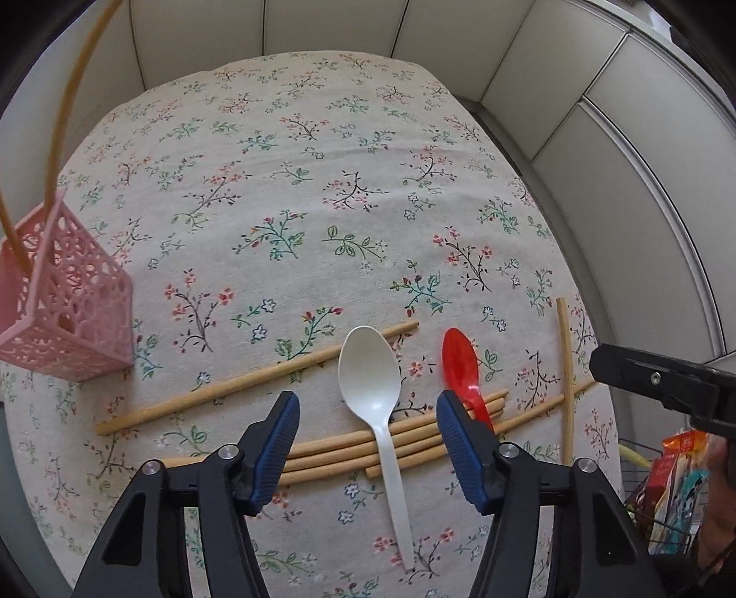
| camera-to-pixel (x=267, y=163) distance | 215 mm |
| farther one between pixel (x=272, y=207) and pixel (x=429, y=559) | pixel (x=272, y=207) |
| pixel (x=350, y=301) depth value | 185 mm |
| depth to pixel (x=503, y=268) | 220 mm |
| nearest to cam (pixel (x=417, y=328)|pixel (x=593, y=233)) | pixel (x=417, y=328) |
